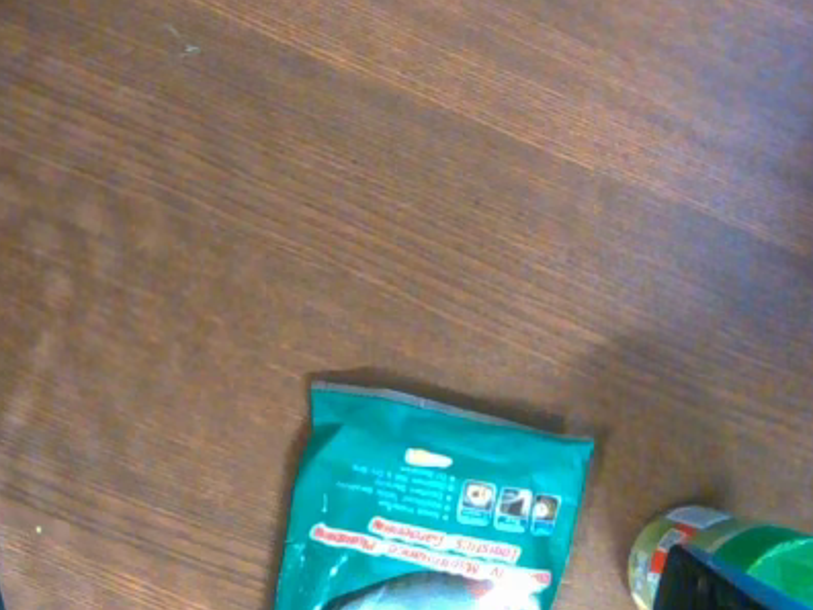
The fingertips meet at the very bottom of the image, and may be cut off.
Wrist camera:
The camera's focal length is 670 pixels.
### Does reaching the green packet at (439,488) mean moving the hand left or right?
Right.

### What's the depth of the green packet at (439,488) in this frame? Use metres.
Roughly 0.311 m.

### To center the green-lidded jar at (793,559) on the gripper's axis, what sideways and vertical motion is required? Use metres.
0.179 m to the right; 0.112 m down.

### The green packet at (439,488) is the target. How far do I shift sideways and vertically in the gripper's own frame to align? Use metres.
0.050 m to the right; 0.122 m down.

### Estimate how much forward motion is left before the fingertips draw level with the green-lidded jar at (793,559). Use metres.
Roughly 0.124 m.

